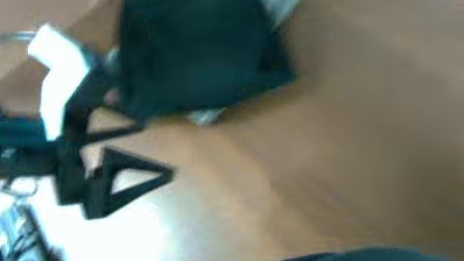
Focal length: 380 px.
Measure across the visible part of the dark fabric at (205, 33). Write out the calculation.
Real size ~ 24.8 cm
Edge pixels: (120, 60), (266, 14)
Size in the image = sqrt((266 - 120)**2 + (60 - 14)**2) = 153 px
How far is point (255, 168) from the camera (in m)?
0.545
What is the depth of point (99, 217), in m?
0.333
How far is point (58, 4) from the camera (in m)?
0.842
